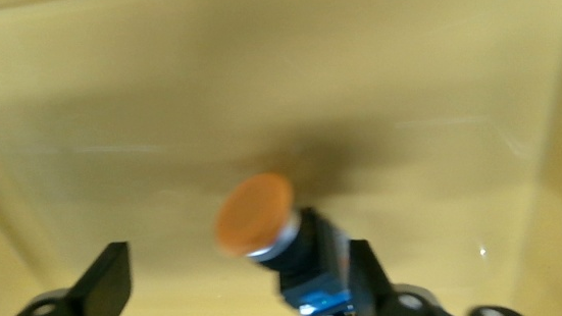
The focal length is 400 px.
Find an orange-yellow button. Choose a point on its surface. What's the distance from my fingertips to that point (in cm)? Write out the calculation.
Where the fingertips would meet: at (239, 250), depth ≈ 16.4 cm
Orange-yellow button: at (257, 209), depth ≈ 16.5 cm
Forward = object depth − fingertip depth = 16.5 − 16.4 = 0.1 cm
Right of the fingertips ≈ 0.7 cm
Down from the fingertips ≈ -1.7 cm
Total distance = √(forward² + right² + down²) = √(0.1² + 0.7² + (-1.7)²) = 1.8 cm
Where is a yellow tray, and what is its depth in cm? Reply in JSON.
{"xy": [366, 31], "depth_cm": 14.6}
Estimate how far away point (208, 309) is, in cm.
25.1
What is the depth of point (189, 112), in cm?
17.5
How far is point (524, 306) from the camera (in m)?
0.202
